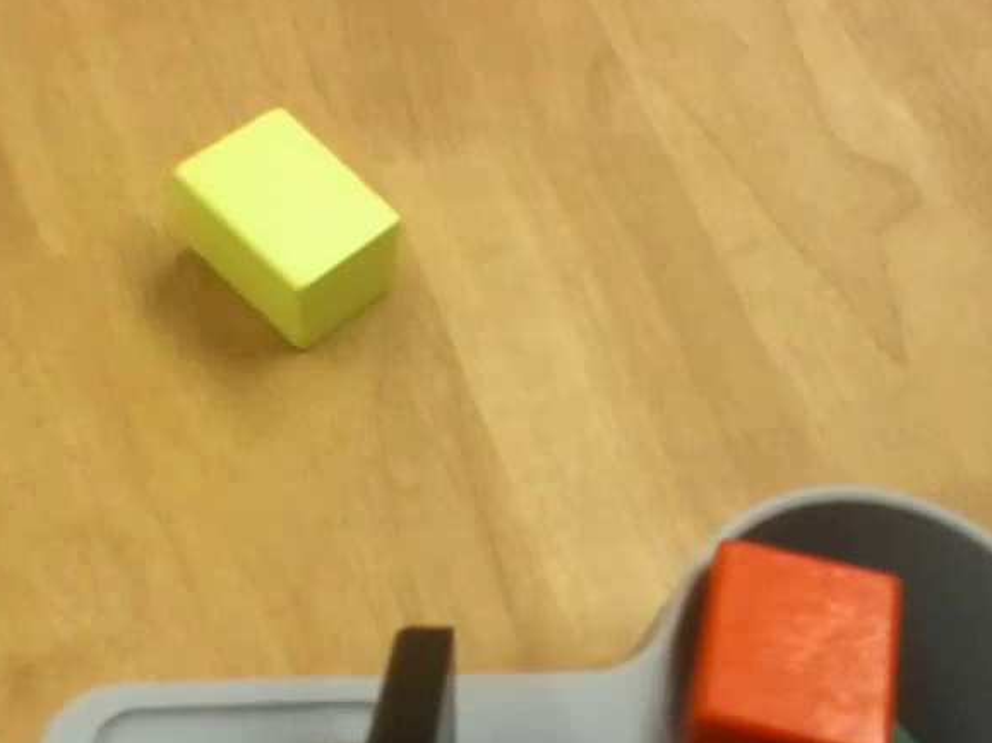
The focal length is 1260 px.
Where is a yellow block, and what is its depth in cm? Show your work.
Pixel: (290, 226)
Edge pixels: (207, 147), (370, 304)
Apparent size = sqrt((370 - 207)^2 + (304 - 147)^2) = 226 px
Real size ≈ 4.4 cm
Distance from the camera = focal length * real size / apparent size = 1260 * 4.4 / 226 = 24.5 cm
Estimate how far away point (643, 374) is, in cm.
28.6
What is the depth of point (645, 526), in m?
0.269
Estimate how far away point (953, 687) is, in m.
0.229
